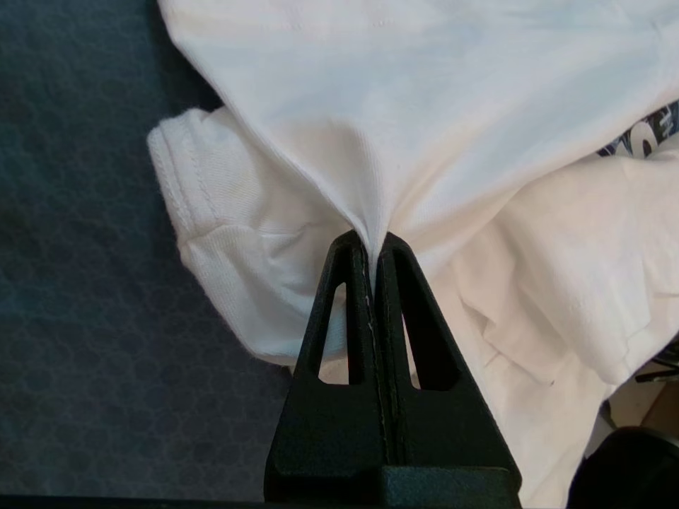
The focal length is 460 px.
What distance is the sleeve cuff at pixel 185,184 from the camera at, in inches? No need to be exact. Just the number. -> 5
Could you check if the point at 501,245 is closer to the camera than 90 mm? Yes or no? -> no
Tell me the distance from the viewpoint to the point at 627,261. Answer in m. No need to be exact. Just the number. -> 0.19
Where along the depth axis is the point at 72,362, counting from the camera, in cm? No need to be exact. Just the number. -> 13
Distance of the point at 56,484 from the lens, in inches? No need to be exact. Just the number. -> 5
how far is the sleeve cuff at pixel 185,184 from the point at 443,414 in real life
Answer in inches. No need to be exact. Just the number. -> 3
